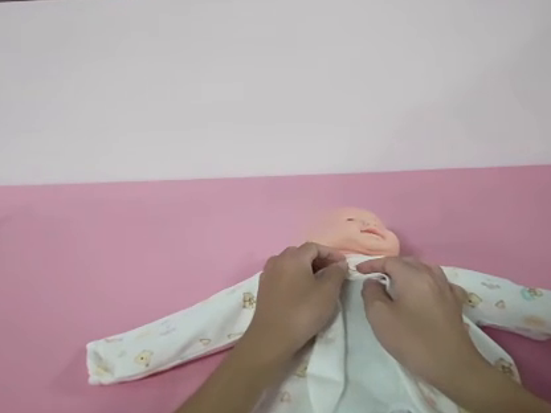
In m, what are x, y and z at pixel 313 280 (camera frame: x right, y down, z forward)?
(0.032, 0.078, 0.367)

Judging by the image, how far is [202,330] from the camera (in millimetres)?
435

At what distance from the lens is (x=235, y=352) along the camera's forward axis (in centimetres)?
31.7

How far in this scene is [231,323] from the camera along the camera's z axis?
43.8 cm

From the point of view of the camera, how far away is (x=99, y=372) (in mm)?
427

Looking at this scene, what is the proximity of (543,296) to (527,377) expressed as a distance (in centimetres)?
9.6

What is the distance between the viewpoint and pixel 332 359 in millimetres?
334

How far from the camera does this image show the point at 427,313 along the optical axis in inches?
12.19

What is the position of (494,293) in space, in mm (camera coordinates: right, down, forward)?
(211, 108, 424)

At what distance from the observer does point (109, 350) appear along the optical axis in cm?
46.3

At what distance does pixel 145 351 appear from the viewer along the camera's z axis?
43.2 centimetres

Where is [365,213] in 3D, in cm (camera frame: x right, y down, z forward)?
(11.1, 0.9, 52.4)

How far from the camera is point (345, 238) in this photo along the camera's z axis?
1.541 ft
